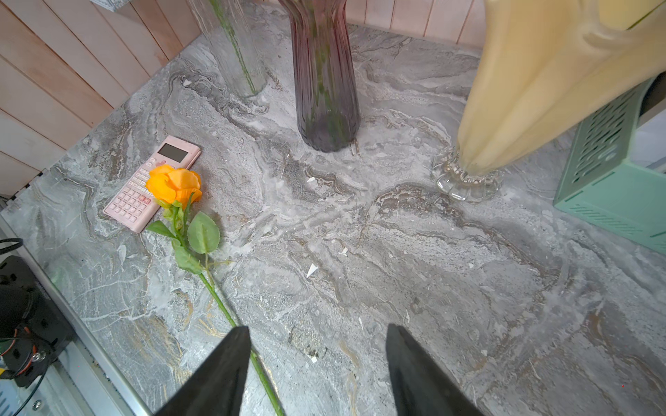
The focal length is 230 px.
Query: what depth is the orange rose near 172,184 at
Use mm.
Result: ~338 mm
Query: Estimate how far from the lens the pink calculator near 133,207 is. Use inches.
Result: ~14.8 in
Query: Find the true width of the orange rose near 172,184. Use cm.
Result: ~4.9 cm
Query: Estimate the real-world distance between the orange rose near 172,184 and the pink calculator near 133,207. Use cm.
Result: ~10.2 cm
